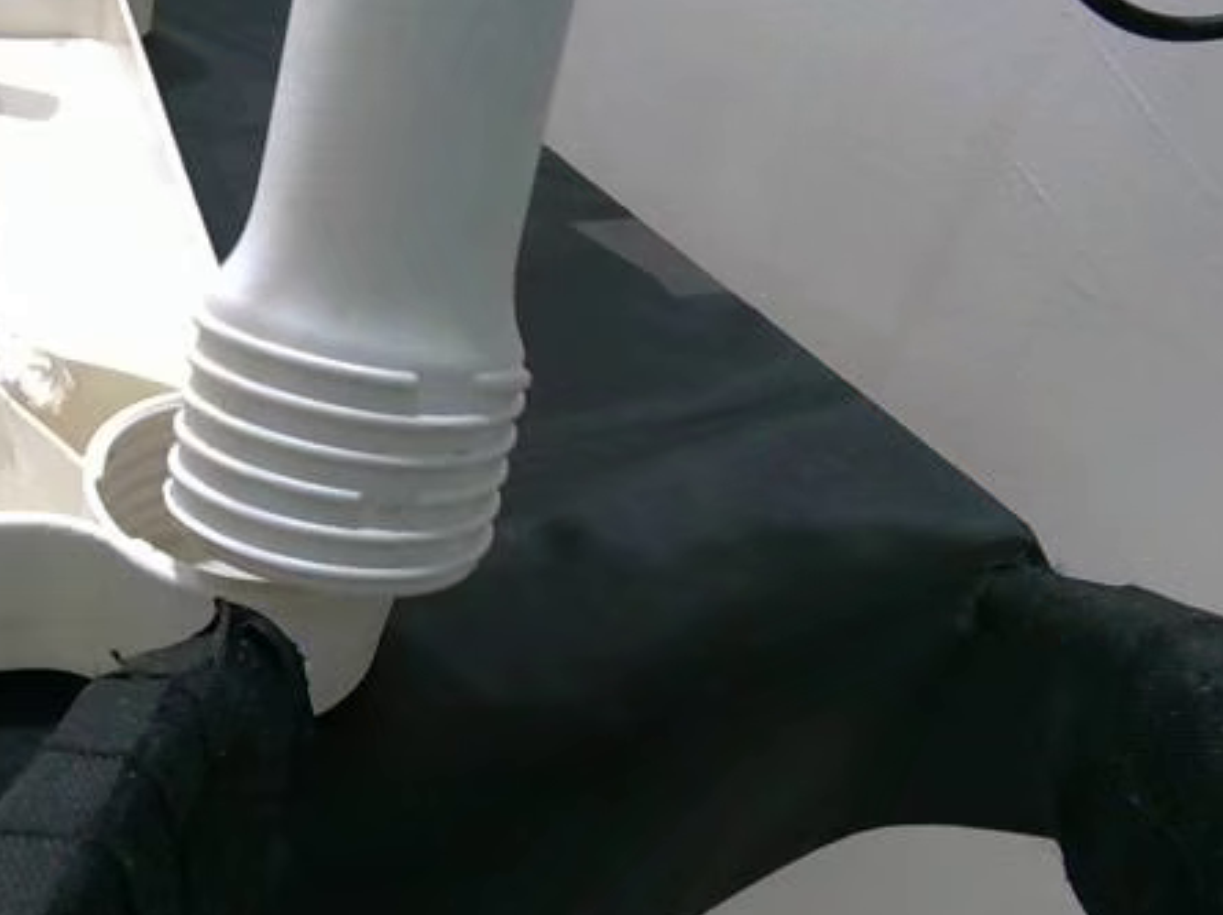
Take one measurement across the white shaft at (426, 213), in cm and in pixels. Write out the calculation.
Physical span: about 3.6 cm
Endpoints: (258, 181), (520, 232)
Span in the image = sqrt((520 - 258)^2 + (232 - 181)^2) = 267 px
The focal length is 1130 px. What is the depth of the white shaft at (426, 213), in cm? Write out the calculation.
Distance from the camera = focal length * physical span / span in the image = 1130 * 3.6 / 267 = 15.2 cm
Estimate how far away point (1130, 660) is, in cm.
8.4
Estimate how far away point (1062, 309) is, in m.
0.498
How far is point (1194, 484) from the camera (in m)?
0.478
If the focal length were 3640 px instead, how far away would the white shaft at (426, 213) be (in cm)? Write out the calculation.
Distance from the camera = focal length * physical span / span in the image = 3640 * 3.6 / 267 = 49.1 cm
